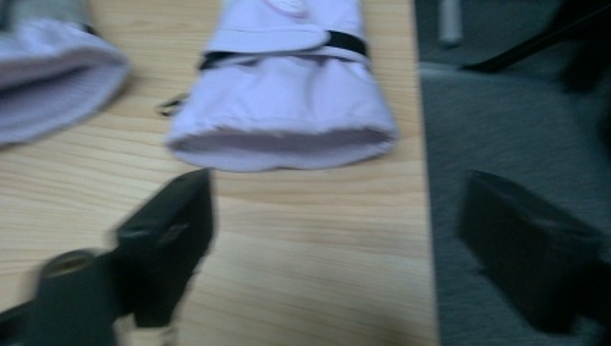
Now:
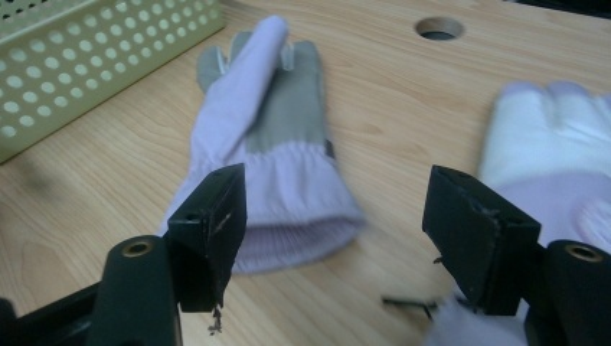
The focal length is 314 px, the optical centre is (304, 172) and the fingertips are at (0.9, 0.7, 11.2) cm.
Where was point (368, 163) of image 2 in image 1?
[140, 44]
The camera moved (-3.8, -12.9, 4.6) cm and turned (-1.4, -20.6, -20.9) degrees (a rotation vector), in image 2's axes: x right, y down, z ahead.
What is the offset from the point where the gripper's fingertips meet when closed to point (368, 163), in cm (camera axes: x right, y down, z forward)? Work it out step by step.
Match in image 1: (140, 44)
Lens distortion: small
Corrected for the turn = (140, 44) rotated by (1.4, 20.6, 20.9) degrees = (314, 19)
Disparity in y = 19 - 163 = -144 px
Pixels from centre = 19 - 172 = -153 px
Depth = (focal length × move down - pixels from centre × move ahead) / disparity = (314 × (-12.9) - (-153) × 4.6) / (-144) = (-4050.6 - (-703.8)) / (-144) = -3346.8 / (-144) = 23.2 cm
Right of the camera = (x - centre x) × depth / focal length = (368 - 304) × 23.2 / 314 = 4.7 cm
Down from the camera = (y - centre y) × depth / focal length = (163 - 172) × 23.2 / 314 = -0.7 cm
From the fingertips = (right, down, depth) - fingertips = (4.7, -0.7, 23.2) - (0.9, 0.7, 11.2) = (3.8, -1.4, 12.0) cm
Between the fingers? no
